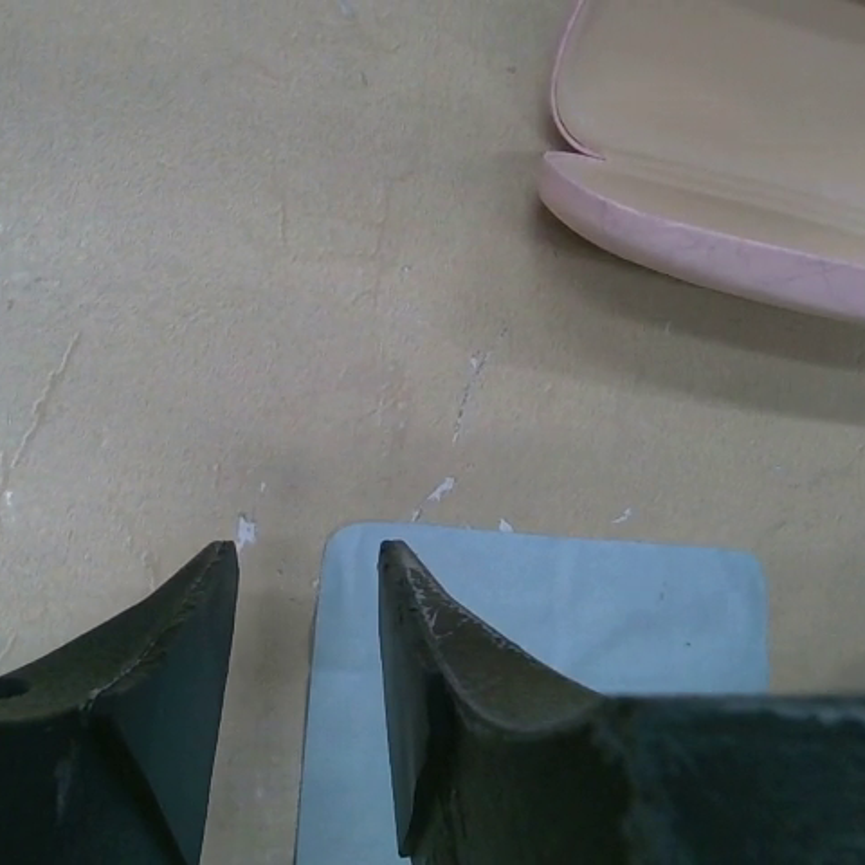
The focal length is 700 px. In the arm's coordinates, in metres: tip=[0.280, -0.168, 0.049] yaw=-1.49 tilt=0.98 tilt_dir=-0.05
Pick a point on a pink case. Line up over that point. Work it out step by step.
Pink case: pixel (739, 130)
Where the gripper would land: (286, 552)
Gap right in the image ≈ 0.142 m
Gap up in the image ≈ 0.132 m
Image right, in the arm's axes = (cos(yaw), sin(yaw)) = (cos(-1.49), sin(-1.49)) = (0.081, -0.997)
Image up, in the arm's axes = (-sin(yaw), cos(yaw)) = (0.997, 0.081)
Move = gap right × image right + gap up × image up = 0.142 × (0.081, -0.997) + 0.132 × (0.997, 0.081) = (0.143, -0.131) m
New position = tip + move = (0.280, -0.168) + (0.143, -0.131) = (0.423, -0.299) m
Length of the move = √(0.143² + (-0.131)²) = 0.194 m
Lined up before moving (within 0.02 m)? 0.194 ≥ 0.02, so no
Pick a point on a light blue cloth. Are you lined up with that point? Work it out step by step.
Light blue cloth: pixel (628, 617)
Where the gripper would land: (286, 552)
Gap right in the image ≈ 0.098 m
Gap up in the image ≈ -0.019 m
Image right, in the arm's axes = (cos(yaw), sin(yaw)) = (cos(-1.49), sin(-1.49)) = (0.081, -0.997)
Image up, in the arm's axes = (-sin(yaw), cos(yaw)) = (0.997, 0.081)
Move = gap right × image right + gap up × image up = 0.098 × (0.081, -0.997) + (-0.019) × (0.997, 0.081) = (-0.011, -0.099) m
New position = tip + move = (0.280, -0.168) + (-0.011, -0.099) = (0.269, -0.267) m
Length of the move = √((-0.011)² + (-0.099)²) = 0.100 m
Lined up (within 0.02 m)? 0.100 ≥ 0.02, so no
